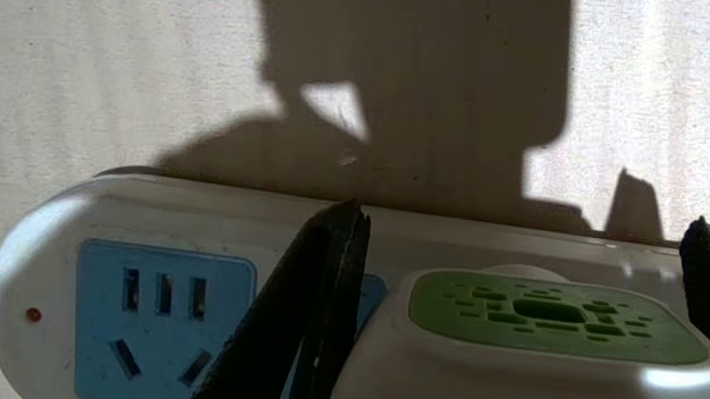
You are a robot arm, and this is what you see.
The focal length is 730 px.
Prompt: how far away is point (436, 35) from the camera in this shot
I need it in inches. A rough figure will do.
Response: It's 6 inches away.

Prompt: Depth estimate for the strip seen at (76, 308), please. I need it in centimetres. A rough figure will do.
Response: I'd say 16 centimetres.

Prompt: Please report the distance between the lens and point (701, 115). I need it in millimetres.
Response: The depth is 142 millimetres.

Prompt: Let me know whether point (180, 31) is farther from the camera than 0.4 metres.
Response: no

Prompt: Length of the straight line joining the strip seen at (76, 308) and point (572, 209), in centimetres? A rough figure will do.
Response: It comes to 11 centimetres.

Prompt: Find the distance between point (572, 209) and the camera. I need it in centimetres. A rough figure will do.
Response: About 15 centimetres.

